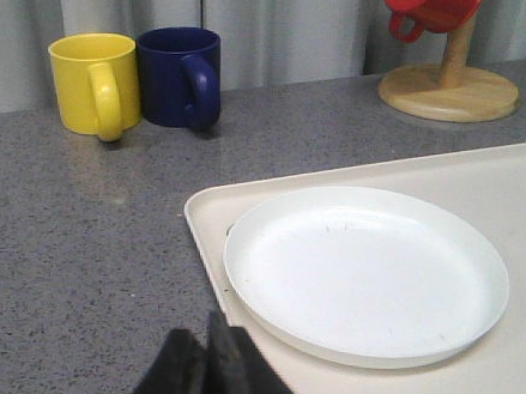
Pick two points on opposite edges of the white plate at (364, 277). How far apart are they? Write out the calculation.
Real size: about 18.1 cm
Edges: (225, 251), (506, 303)
Apparent size = sqrt((506 - 225)^2 + (303 - 251)^2) = 286 px
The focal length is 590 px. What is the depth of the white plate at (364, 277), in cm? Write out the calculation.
Distance = focal length * real size / apparent size = 590 * 18.1 / 286 = 37.3 cm
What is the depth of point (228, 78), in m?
0.70
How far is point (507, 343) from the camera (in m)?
0.36
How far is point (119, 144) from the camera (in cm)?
59.4
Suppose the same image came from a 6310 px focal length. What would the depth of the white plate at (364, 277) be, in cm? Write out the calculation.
Distance = focal length * real size / apparent size = 6310 * 18.1 / 286 = 399.3 cm
